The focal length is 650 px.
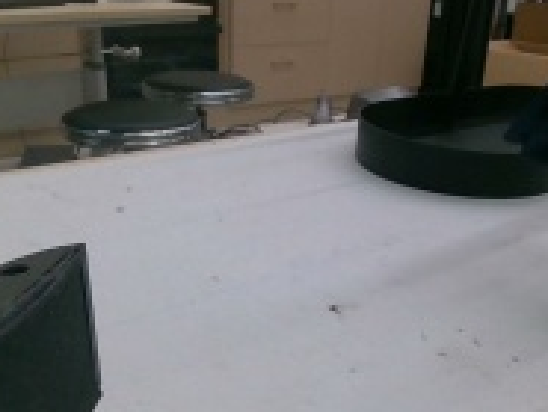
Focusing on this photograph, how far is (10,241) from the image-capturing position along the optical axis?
0.33 m

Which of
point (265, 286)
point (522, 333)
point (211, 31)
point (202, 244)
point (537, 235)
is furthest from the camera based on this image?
point (211, 31)

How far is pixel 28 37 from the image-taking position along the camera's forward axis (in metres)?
2.30

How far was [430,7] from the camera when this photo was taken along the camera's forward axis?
344.7cm

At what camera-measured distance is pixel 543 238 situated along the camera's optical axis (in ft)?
1.14

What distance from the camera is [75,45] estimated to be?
2.34 meters

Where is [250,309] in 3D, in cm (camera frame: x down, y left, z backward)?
(4.3, 1.0, -26.7)

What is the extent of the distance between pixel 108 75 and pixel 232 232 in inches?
87.13

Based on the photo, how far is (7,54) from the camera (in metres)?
2.30

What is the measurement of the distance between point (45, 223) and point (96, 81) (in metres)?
1.78

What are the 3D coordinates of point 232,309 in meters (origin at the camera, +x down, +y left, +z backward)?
(0.043, 0.017, -0.267)

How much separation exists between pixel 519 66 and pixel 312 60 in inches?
50.83

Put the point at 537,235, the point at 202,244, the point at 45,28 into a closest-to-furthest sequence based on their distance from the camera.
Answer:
the point at 202,244, the point at 537,235, the point at 45,28

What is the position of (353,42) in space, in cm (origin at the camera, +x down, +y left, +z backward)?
(-80.4, -40.1, -322.9)

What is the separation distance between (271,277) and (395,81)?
3.29 meters

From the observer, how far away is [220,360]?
0.765 ft

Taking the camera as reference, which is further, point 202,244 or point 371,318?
point 202,244

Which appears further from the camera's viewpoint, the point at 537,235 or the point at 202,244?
the point at 537,235

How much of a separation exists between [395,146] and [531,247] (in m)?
0.12

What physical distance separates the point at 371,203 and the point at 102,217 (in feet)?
0.52

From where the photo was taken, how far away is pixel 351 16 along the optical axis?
10.419 ft

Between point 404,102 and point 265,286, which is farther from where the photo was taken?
point 404,102

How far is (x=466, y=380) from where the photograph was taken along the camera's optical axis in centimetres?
22.4
